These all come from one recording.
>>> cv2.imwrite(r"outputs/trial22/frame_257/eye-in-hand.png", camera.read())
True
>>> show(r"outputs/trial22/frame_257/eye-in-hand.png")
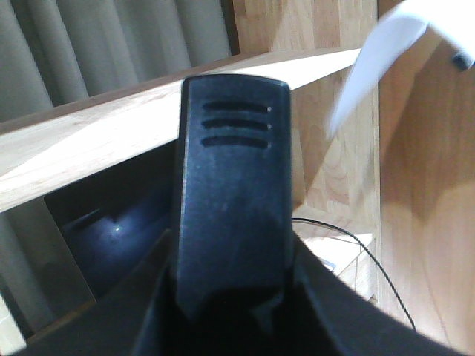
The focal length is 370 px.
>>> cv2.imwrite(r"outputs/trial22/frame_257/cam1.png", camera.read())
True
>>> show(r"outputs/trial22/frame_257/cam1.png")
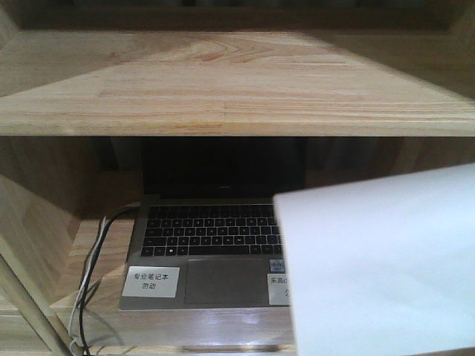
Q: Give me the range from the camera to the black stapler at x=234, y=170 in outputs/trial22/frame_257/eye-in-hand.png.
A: 96 mm
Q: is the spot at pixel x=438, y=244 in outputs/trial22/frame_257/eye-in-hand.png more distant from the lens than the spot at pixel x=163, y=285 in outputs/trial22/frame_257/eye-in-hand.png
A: yes
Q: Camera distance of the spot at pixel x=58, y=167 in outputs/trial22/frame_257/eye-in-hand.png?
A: 264 mm
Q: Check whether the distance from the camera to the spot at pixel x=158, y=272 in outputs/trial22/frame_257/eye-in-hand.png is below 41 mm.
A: no
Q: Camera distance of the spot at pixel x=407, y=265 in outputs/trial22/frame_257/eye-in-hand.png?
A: 786 mm
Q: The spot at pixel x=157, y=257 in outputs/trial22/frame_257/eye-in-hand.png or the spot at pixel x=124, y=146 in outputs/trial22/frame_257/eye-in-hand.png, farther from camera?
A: the spot at pixel x=124, y=146 in outputs/trial22/frame_257/eye-in-hand.png
